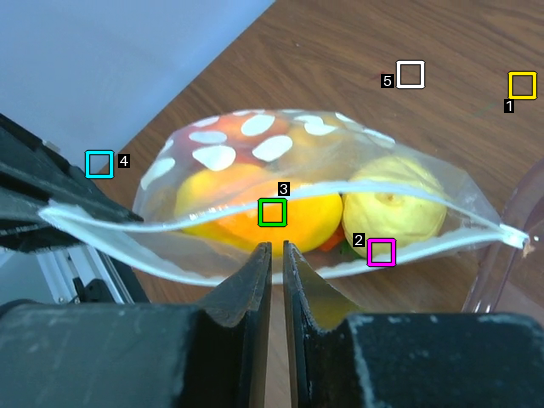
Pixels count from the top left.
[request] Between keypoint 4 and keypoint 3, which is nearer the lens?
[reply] keypoint 3
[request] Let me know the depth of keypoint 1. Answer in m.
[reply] 0.354
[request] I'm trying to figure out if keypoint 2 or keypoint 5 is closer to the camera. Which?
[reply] keypoint 2
